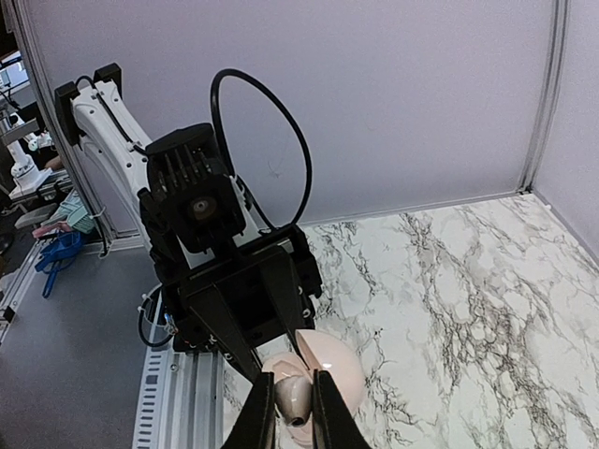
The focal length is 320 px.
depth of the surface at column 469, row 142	0.616 meters.
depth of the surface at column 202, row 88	0.506 meters.
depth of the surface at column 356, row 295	0.482 meters.
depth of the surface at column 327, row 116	0.561 meters.
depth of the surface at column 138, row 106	0.506 meters.
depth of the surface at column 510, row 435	0.271 meters.
